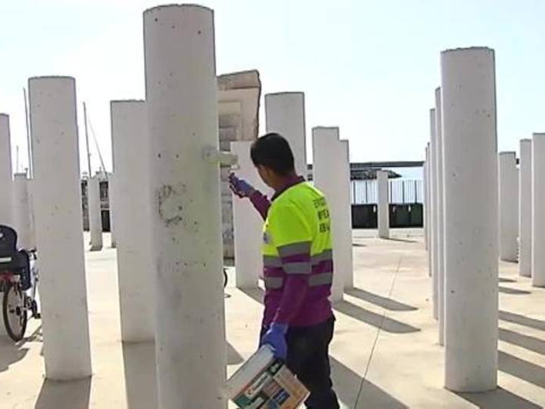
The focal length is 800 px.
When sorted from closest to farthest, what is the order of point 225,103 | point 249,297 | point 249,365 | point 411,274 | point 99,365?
point 249,365
point 99,365
point 249,297
point 411,274
point 225,103

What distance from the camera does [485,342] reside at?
591cm

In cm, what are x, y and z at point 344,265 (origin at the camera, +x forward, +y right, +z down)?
(1097, 98, 83)

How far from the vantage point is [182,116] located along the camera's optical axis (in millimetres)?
3998

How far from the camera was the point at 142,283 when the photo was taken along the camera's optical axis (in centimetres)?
801

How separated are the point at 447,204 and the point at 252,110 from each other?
1116cm

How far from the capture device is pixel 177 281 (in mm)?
4052

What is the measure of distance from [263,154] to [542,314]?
6.06 meters

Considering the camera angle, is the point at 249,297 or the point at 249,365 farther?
the point at 249,297

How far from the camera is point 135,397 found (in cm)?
594

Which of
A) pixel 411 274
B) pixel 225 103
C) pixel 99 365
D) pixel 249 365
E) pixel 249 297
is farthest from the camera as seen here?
pixel 225 103

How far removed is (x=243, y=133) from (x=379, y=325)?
8.83 metres

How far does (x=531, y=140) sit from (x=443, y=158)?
20.8 feet

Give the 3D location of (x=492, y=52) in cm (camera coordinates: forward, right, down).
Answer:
(581, 158, -109)

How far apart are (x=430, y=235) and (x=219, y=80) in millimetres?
8986

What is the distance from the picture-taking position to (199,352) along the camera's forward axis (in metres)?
4.06

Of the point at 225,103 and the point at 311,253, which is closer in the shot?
the point at 311,253

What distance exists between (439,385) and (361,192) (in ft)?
77.7

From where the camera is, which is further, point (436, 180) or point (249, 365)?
point (436, 180)

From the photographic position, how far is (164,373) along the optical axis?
13.5ft

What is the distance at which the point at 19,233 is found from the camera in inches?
479

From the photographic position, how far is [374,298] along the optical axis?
34.5 feet

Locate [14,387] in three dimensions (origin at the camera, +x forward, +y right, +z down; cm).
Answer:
(636, -207, 147)
